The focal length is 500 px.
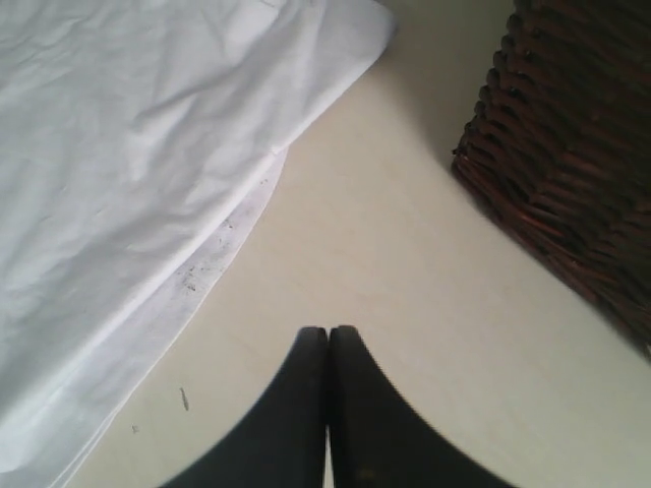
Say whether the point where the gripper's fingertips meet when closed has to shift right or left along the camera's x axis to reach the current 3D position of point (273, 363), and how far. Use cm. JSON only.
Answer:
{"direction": "left", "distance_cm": 3.1}

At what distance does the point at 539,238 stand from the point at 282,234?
0.555ft

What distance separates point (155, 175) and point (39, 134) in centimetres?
9.7

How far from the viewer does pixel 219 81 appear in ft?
1.30

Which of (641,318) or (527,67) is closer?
(527,67)

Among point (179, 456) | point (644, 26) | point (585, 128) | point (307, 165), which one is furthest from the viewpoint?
point (307, 165)

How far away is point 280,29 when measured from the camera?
1.368 feet

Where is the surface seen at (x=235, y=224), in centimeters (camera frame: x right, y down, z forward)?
(-6.2, -0.1, 35.4)

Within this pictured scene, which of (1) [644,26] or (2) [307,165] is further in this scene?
(2) [307,165]

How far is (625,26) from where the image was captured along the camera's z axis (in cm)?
19.2

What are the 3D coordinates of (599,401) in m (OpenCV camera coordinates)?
(0.168, 0.107, 0.309)

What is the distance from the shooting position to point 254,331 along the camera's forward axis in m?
0.32

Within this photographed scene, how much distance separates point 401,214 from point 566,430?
0.17 metres

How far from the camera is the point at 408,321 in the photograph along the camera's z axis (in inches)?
12.90

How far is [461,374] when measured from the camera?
31.4 centimetres

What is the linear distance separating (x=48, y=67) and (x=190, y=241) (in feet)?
0.65

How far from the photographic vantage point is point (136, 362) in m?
0.32

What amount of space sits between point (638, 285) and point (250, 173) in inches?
9.91

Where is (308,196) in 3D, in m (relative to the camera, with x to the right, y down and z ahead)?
(-0.011, -0.021, 0.365)

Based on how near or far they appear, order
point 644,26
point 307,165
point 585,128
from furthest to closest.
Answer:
point 307,165 → point 585,128 → point 644,26

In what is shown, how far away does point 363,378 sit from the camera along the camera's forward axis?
9.0cm

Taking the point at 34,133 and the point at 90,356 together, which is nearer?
the point at 90,356

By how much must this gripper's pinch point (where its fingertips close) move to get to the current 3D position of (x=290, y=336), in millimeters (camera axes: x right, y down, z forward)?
(-21, 40, 203)

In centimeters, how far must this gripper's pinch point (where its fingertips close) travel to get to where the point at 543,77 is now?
18.7

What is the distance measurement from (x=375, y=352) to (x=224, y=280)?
0.11m

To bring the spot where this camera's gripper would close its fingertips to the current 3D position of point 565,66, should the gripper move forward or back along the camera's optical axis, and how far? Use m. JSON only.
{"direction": "forward", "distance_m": 0.105}

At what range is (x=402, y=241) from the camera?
350 millimetres
